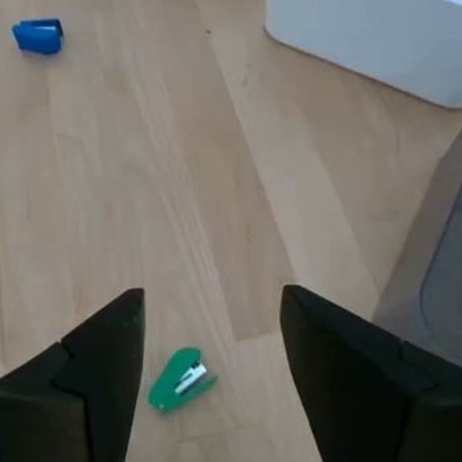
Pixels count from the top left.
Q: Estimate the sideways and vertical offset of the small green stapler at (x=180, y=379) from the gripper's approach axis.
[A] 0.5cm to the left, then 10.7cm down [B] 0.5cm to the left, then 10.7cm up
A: [A] 0.5cm to the left, then 10.7cm down
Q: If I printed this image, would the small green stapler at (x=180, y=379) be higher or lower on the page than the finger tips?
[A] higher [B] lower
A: [B] lower
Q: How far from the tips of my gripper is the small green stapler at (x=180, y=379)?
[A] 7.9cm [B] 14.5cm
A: [B] 14.5cm
